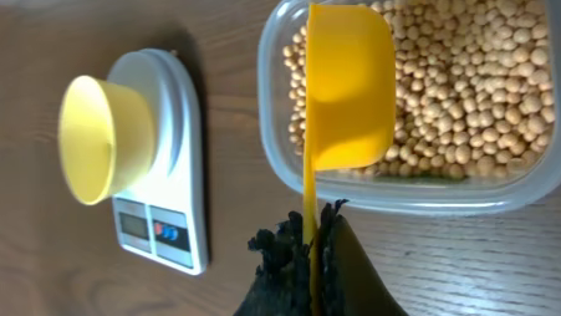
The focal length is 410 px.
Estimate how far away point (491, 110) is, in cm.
17.9
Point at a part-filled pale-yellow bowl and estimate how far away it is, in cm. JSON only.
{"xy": [111, 102], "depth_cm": 34.5}
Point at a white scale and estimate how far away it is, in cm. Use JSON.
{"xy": [158, 208], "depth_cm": 40.6}
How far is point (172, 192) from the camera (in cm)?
38.9
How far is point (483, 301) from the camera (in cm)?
23.0
